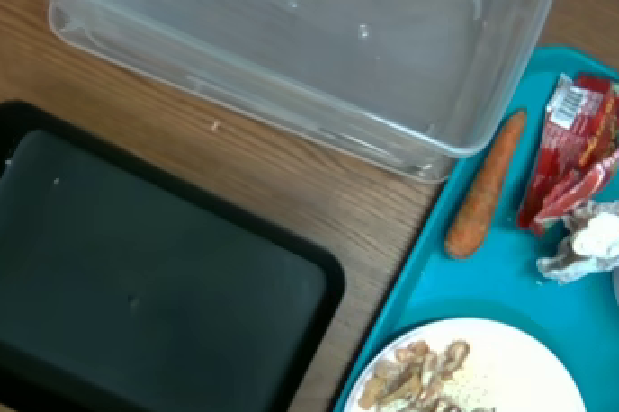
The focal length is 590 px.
- To get the red wrapper centred in the shot as soon as possible, should the camera turn left or right?
a) right
b) left
- a) right
- If only the left half of the picture were kept, would the red wrapper be cropped out?
a) no
b) yes
- b) yes
